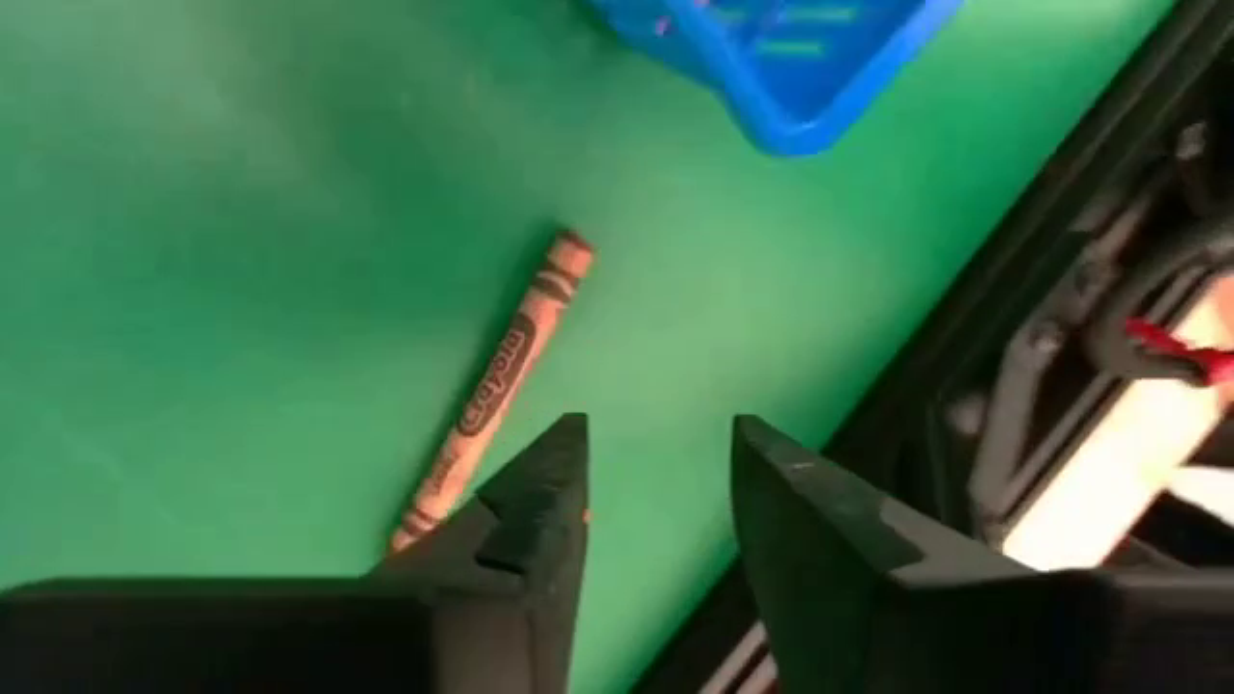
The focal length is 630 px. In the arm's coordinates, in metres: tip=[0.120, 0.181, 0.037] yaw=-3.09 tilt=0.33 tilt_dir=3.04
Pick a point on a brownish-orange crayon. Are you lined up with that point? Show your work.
Brownish-orange crayon: pixel (490, 386)
Going straight down, the gripper lands at: (596, 349)
Gap right in the picture ~ -0.026 m
Gap up in the picture ~ -0.003 m
Picture right, in the arm's axes = (cos(yaw), sin(yaw)) = (cos(-3.09), sin(-3.09)) = (-0.999, -0.052)
Picture up, in the arm's axes = (-sin(yaw), cos(yaw)) = (0.052, -0.999)
Move = gap right * picture right + gap up * picture up = -0.026 * (-0.999, -0.052) + (-0.003) * (0.052, -0.999) = (0.026, 0.004) m
Goal = tip + move = (0.120, 0.181) + (0.026, 0.004) = (0.146, 0.185) m
Length of the move = sqrt(0.026**2 + 0.004**2) = 0.026 m
Lined up (within 0.02 m)? 0.026 >= 0.02, so no
